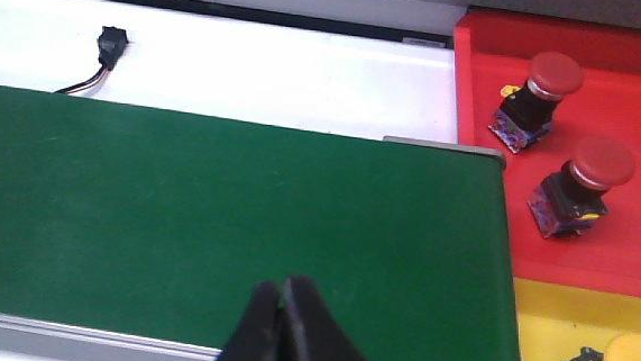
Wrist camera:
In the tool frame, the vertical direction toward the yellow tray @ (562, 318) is down.
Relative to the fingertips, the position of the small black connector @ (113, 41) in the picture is higher.
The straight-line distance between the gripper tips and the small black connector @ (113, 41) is 0.418 meters.
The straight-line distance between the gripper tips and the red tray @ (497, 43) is 0.444 meters.
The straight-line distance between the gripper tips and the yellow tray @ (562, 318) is 0.314 meters.
